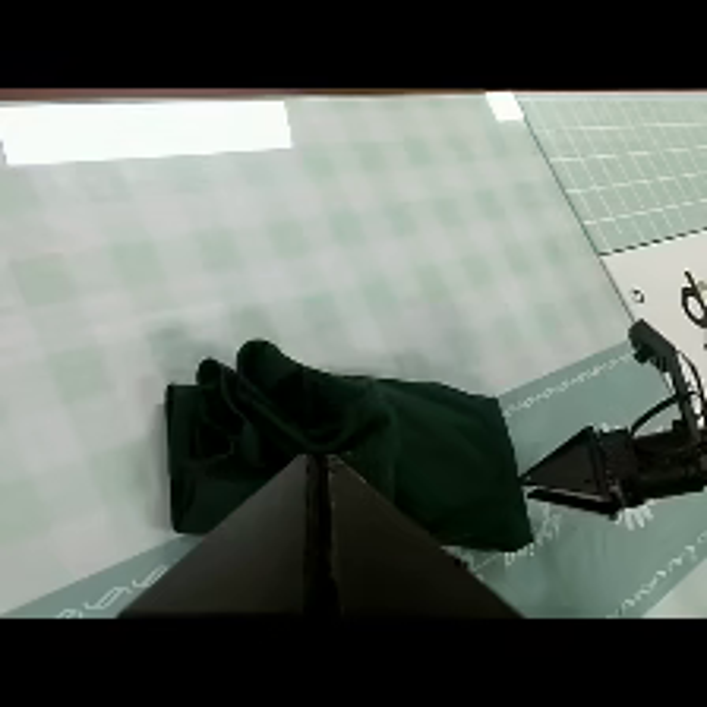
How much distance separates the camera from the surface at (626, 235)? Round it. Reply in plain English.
It's roughly 106 centimetres from the lens.

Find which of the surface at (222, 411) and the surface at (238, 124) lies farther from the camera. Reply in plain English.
Farther: the surface at (238, 124)

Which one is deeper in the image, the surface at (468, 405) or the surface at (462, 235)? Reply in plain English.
It would be the surface at (462, 235).

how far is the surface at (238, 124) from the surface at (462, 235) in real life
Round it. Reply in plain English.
Around 28 centimetres, point to point.

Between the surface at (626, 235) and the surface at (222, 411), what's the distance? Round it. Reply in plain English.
About 72 centimetres.

